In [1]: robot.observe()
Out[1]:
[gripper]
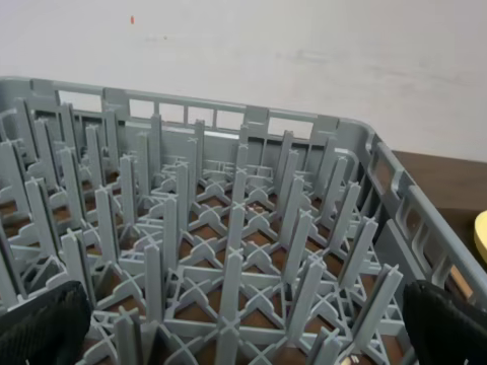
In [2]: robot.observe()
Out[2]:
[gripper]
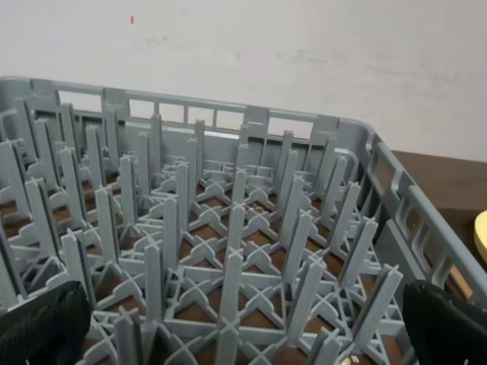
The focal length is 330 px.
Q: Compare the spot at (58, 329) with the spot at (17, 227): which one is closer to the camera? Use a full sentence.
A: Depth-wise, of the spot at (58, 329) and the spot at (17, 227), the nearer is the spot at (58, 329).
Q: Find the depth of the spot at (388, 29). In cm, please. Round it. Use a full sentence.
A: In camera coordinates, the spot at (388, 29) has a depth of 53 centimeters.
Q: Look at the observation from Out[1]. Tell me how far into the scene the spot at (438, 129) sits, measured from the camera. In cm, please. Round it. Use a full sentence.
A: Along the camera's viewing axis, the spot at (438, 129) is 61 centimeters out.
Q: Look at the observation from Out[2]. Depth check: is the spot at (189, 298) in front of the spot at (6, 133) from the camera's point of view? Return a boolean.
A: true
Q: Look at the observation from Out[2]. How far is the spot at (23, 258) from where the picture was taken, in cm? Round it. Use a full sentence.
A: The spot at (23, 258) lies at roughly 29 centimeters from the camera.
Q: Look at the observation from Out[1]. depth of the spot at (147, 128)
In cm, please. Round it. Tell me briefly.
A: The spot at (147, 128) is at a depth of 45 centimeters.
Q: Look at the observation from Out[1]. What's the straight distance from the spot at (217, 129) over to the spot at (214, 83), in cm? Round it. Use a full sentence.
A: In the real scene, the spot at (217, 129) and the spot at (214, 83) are separated by 16 centimeters, point to point.
